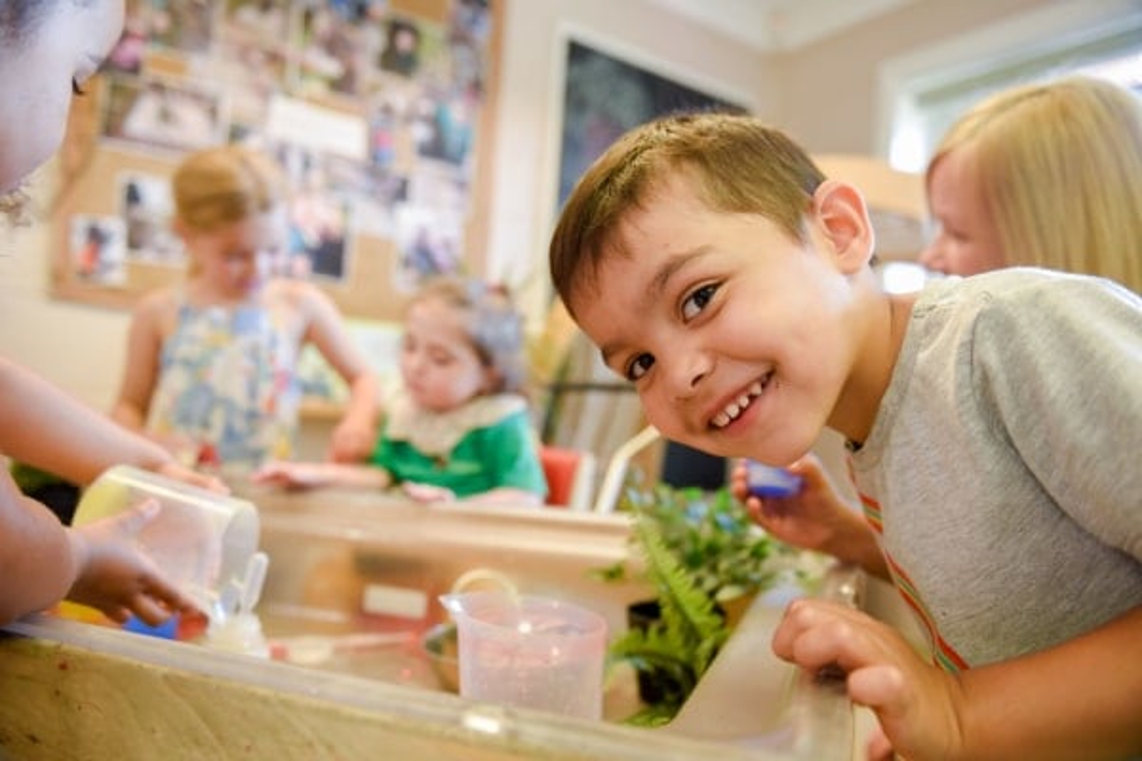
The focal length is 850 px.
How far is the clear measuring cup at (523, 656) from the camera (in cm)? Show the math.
Endpoints: (458, 653), (605, 653)
Actual size ≈ 10.6 cm
Size in the image = 605 - 458 = 147 px
Depth = focal length × actual size / size in the image = 850 × 10.6 / 147 = 61.3 cm
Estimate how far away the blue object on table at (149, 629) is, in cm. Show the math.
Endpoints: (122, 627), (178, 628)
Actual size ≈ 4.9 cm
Size in the image = √((178 - 122)² + (628 - 627)²) = 56 px
Depth = focal length × actual size / size in the image = 850 × 4.9 / 56 = 74.4 cm
